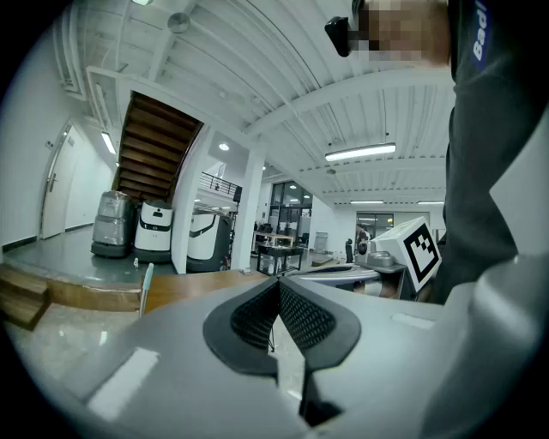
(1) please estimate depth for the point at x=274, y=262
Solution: 2212 millimeters
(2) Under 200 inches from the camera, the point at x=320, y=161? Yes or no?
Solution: yes
